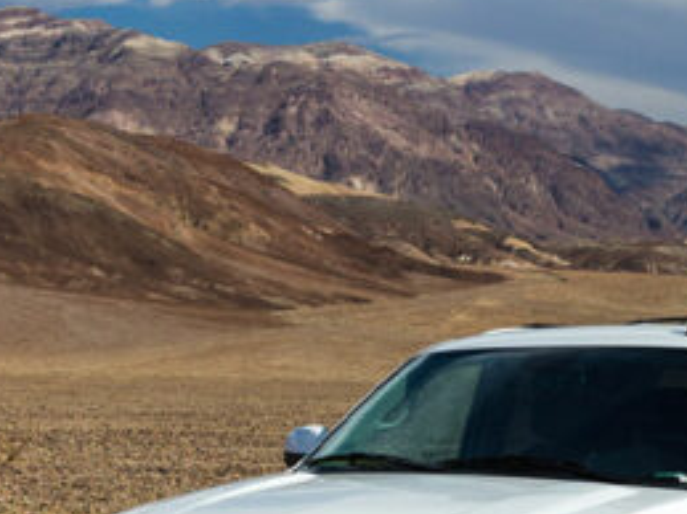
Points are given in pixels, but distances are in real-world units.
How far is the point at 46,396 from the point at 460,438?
38.9 metres

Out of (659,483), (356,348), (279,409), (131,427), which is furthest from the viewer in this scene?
(356,348)

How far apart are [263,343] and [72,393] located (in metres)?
21.7

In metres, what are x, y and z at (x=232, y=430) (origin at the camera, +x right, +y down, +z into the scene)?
(-2.17, 3.39, 31.79)

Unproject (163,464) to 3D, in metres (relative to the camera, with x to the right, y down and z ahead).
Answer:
(-2.63, 3.04, 23.74)

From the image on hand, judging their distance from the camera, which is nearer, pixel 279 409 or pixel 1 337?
pixel 279 409

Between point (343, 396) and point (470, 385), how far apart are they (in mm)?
39508

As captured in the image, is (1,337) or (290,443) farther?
(1,337)

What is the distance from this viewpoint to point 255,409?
39.7m

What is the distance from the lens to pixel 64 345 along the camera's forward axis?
75282 millimetres

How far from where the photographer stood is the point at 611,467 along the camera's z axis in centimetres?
581

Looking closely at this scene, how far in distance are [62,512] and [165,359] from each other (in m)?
48.2

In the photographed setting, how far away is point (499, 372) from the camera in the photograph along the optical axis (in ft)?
21.5

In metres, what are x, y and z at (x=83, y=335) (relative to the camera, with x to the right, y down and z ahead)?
(-12.25, 3.71, 77.24)

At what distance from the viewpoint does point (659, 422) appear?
19.6 ft

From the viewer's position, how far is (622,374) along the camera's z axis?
6235 millimetres

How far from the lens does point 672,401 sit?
6032 mm

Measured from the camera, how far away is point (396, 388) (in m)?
6.75

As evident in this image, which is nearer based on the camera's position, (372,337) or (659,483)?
(659,483)

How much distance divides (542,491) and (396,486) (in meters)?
0.56

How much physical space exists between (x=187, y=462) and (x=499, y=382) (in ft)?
59.1

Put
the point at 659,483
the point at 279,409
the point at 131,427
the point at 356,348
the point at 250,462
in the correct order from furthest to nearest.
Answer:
the point at 356,348, the point at 279,409, the point at 131,427, the point at 250,462, the point at 659,483

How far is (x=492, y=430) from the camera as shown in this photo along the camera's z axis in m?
6.36
